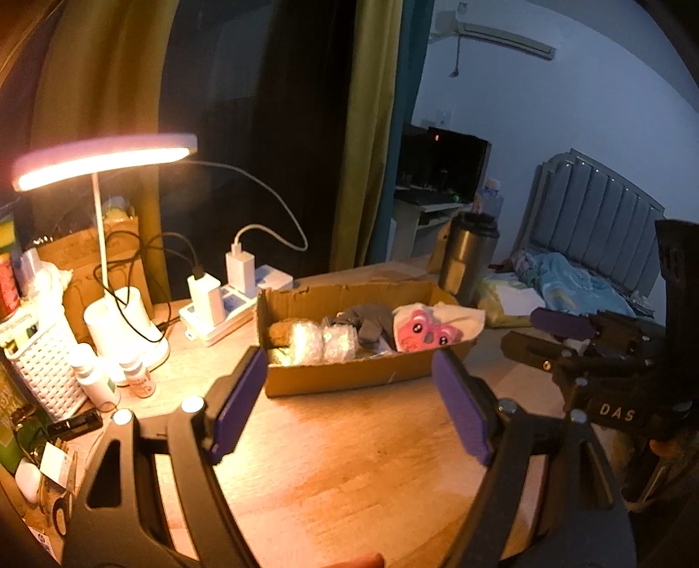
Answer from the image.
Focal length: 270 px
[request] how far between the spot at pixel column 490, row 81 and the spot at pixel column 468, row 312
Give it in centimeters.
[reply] 212cm
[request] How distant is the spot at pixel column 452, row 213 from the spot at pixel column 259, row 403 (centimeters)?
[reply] 159cm
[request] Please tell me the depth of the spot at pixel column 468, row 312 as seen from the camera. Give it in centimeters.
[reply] 32cm
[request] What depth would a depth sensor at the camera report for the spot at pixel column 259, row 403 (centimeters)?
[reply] 26cm
